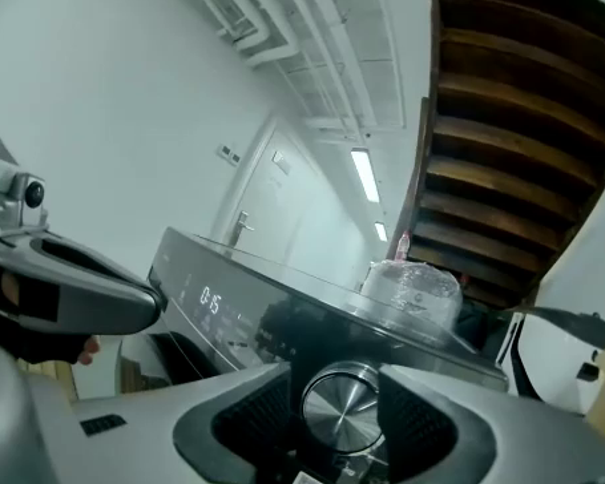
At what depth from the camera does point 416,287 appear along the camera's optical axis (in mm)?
857

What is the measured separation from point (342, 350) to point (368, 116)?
6.669 feet

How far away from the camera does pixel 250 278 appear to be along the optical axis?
19.5 cm

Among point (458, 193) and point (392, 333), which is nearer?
point (392, 333)

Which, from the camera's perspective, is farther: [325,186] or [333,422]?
[325,186]

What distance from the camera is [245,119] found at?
1571 millimetres

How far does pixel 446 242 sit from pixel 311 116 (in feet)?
6.036

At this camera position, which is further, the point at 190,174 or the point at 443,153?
the point at 190,174

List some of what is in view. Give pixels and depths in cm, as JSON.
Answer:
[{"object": "dial", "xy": [342, 408], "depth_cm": 10.0}]

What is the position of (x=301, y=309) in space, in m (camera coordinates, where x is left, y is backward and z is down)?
(0.002, -0.156, 0.054)

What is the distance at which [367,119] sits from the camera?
168.6 centimetres

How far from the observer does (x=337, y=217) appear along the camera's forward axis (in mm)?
3331

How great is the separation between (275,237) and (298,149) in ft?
3.300

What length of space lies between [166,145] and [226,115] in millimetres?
523

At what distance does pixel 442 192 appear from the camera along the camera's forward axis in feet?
4.326

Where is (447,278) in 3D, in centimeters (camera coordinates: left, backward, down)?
(-70.3, -81.4, 16.3)

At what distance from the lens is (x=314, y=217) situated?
2786 mm

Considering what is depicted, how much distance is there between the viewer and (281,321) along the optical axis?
0.526 feet
